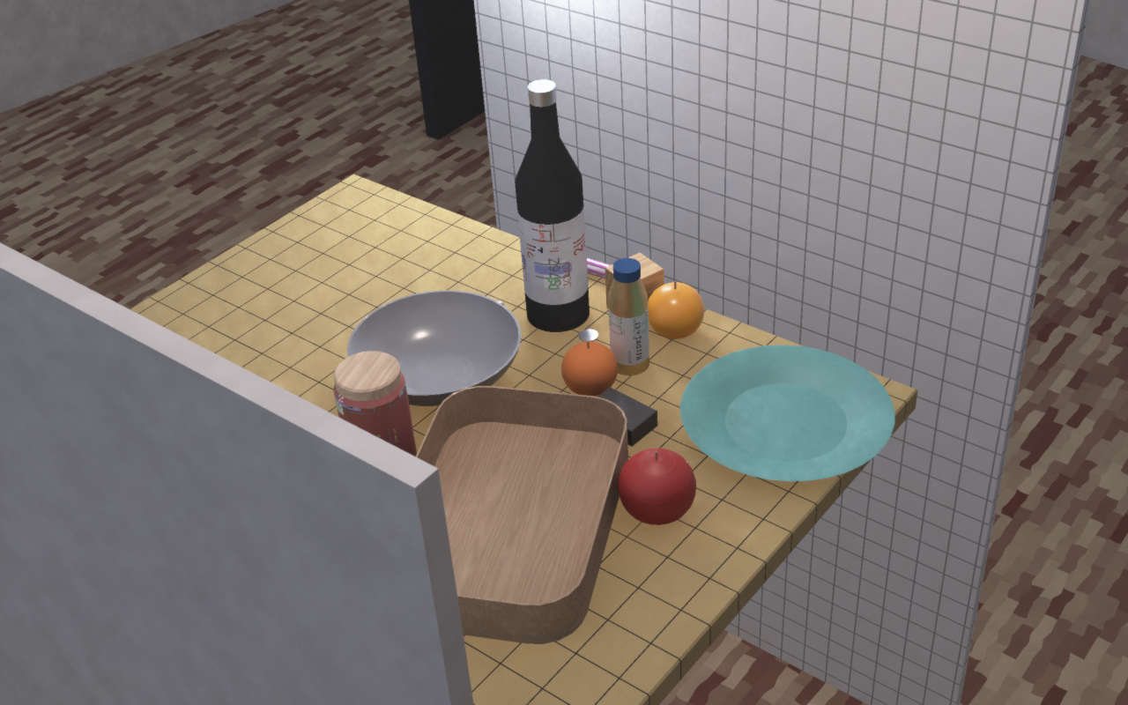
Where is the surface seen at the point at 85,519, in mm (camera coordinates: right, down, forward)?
(-406, 142, 1164)

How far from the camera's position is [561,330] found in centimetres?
162.2

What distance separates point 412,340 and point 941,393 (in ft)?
2.45

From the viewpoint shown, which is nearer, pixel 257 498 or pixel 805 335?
pixel 257 498

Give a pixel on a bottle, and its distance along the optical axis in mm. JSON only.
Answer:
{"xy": [628, 318], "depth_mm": 1502}

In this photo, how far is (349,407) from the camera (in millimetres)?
1365

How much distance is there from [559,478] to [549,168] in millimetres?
342

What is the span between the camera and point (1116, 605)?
2.47 metres

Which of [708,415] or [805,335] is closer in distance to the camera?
[708,415]

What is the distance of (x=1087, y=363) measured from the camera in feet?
9.91

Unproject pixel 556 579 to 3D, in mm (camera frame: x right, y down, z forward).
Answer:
(-7, 216, 1304)

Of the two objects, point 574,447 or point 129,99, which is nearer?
point 574,447

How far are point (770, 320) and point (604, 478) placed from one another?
0.67 m

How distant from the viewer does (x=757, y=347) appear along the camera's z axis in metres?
1.54

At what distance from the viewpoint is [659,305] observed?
61.65 inches

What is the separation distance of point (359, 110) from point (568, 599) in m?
3.17

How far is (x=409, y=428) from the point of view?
141.2 cm

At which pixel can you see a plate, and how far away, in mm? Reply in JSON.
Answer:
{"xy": [787, 412], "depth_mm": 1477}

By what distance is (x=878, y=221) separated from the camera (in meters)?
1.79
